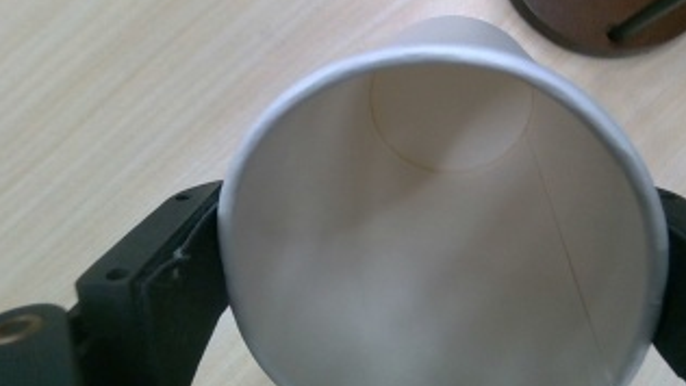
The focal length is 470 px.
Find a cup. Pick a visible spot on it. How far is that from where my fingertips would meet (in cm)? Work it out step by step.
Where the fingertips would meet: pixel (414, 207), depth ≈ 11.4 cm
Cup: pixel (446, 233), depth ≈ 14.1 cm
Ahead = object depth - fingertip depth = 14.1 - 11.4 = 2.7 cm
Right of the fingertips ≈ 1.2 cm
Down from the fingertips ≈ 1.0 cm
Straight-line distance = sqrt(ahead^2 + right^2 + down^2) = sqrt(2.7^2 + 1.2^2 + 1.0^2) = 3.1 cm
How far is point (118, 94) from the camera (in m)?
0.226
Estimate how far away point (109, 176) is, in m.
0.223
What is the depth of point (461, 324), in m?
0.109
